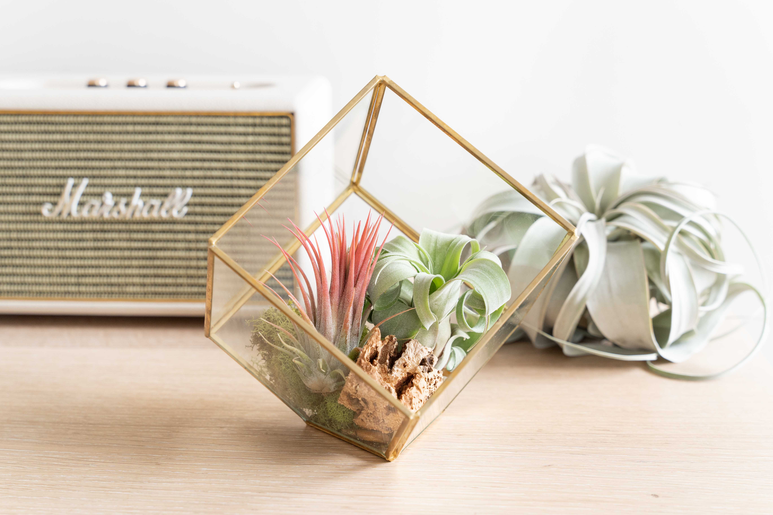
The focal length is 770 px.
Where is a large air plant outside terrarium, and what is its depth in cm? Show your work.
Location: (622, 263)
Edges: (483, 203), (766, 326)
Size in the image = sqrt((766 - 483)^2 + (326 - 203)^2) = 309 px
Real size ≈ 19.9 cm
Depth = focal length * real size / size in the image = 770 * 19.9 / 309 = 49.6 cm
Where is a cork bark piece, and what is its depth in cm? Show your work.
Location: (393, 378)
Edges: (354, 421), (424, 346)
Size in the image = sqrt((424 - 354)^2 + (421 - 346)^2) = 103 px
Real size ≈ 5.1 cm
Depth = focal length * real size / size in the image = 770 * 5.1 / 103 = 38.1 cm
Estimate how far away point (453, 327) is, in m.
0.401
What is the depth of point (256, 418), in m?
0.444
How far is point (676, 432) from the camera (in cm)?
43.4
